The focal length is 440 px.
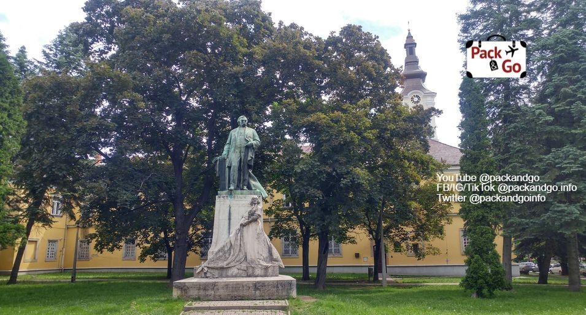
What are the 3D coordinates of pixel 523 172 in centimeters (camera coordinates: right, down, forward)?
(879, 56, 1673)

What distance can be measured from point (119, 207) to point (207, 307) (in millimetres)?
10299

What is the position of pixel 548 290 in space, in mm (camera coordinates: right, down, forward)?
(10257, 5350, 17641)

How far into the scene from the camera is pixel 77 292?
1697cm

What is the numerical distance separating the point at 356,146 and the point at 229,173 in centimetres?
619

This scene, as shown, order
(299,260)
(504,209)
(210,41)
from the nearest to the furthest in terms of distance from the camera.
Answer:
(504,209), (210,41), (299,260)

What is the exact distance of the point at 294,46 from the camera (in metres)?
18.7

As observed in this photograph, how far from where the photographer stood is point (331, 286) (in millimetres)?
21781

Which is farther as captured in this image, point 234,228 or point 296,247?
point 296,247

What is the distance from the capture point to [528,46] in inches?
738

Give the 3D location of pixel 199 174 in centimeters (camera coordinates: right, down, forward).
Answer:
(-433, 76, 2027)

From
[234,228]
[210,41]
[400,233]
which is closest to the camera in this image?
[234,228]

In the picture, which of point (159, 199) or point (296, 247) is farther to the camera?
point (296, 247)

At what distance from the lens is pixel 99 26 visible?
20.2m

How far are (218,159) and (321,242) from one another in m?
8.70

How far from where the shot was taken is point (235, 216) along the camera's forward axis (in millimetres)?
12742

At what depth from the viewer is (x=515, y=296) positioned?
15.5m

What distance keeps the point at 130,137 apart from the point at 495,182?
1413cm

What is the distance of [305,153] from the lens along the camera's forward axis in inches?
734

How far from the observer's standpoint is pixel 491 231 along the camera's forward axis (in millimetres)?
15055

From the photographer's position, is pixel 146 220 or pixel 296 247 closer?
pixel 146 220

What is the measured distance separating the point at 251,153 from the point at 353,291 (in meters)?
8.73

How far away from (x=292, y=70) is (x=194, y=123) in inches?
196
